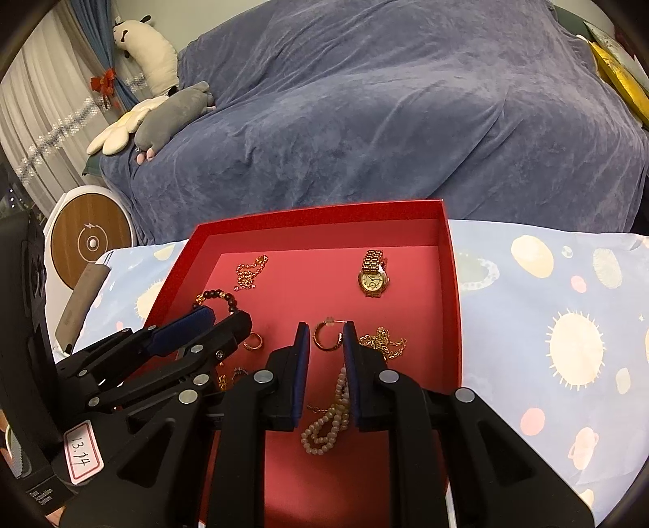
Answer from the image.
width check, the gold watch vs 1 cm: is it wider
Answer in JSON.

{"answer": true}

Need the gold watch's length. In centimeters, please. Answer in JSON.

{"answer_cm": 3.5}

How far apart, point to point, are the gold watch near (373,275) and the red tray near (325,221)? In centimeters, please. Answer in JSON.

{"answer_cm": 6.1}

